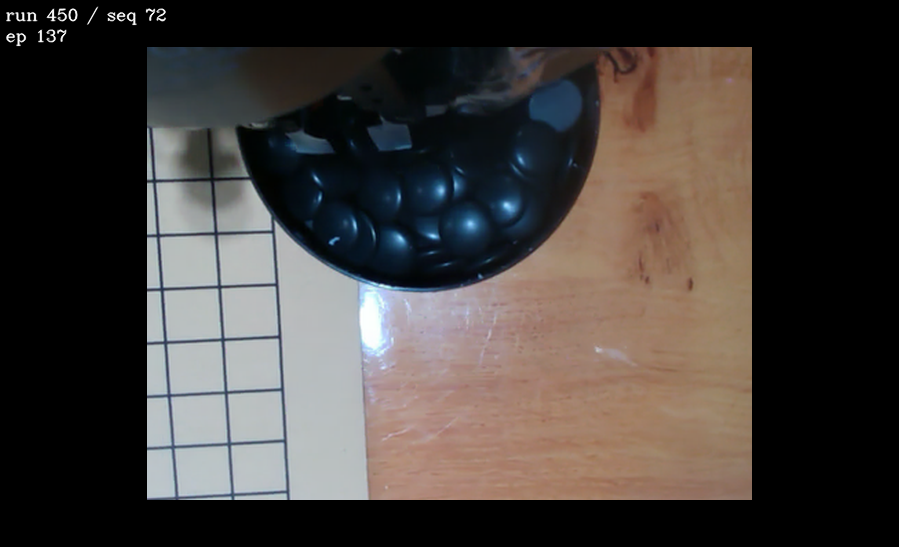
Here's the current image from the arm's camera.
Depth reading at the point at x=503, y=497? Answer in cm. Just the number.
27.9
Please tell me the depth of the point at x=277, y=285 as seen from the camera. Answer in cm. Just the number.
27.0
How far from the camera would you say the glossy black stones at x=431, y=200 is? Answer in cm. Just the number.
23.5
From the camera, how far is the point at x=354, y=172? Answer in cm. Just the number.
23.1
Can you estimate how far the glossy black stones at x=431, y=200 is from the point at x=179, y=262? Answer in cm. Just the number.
11.5
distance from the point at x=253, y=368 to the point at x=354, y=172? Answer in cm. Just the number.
10.1
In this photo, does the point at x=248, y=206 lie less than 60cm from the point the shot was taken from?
yes
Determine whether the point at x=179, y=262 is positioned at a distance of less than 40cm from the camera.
yes
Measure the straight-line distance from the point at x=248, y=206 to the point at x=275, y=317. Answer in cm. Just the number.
4.9
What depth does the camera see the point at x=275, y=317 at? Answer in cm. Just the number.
27.0
